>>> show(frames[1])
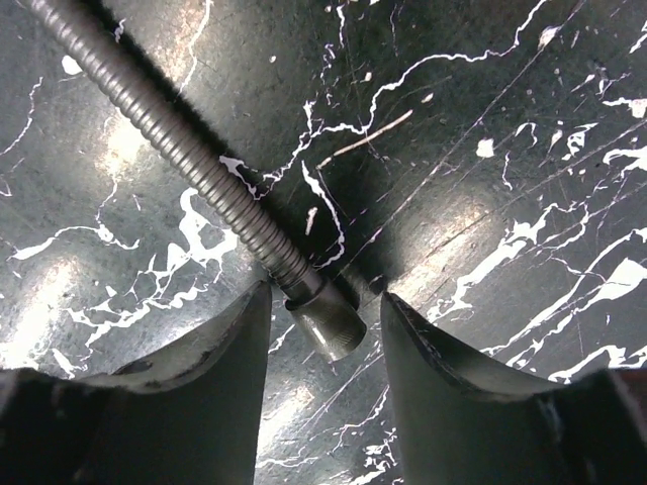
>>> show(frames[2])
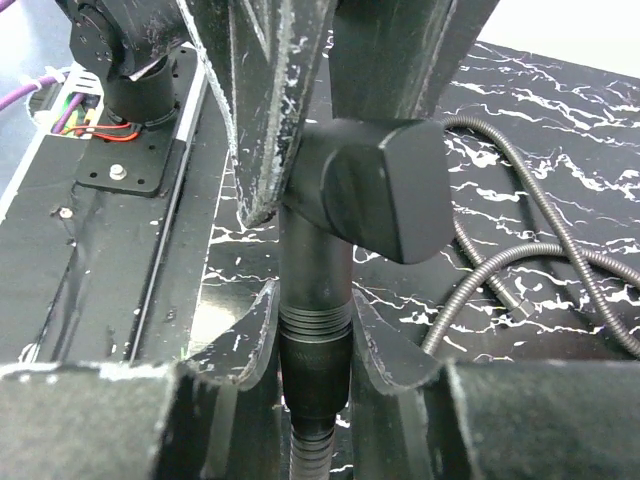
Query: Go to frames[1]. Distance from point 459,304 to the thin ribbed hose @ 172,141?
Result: ~12.1 cm.
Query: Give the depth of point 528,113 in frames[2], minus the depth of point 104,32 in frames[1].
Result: 40.6 cm.
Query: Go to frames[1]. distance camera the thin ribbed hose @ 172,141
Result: ~12.4 cm.
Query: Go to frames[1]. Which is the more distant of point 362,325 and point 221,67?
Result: Point 362,325.
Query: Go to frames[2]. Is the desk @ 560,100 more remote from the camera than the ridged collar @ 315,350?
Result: Yep.
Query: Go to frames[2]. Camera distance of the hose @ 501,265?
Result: ~37.4 cm.
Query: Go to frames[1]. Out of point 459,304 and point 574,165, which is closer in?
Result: Point 574,165.
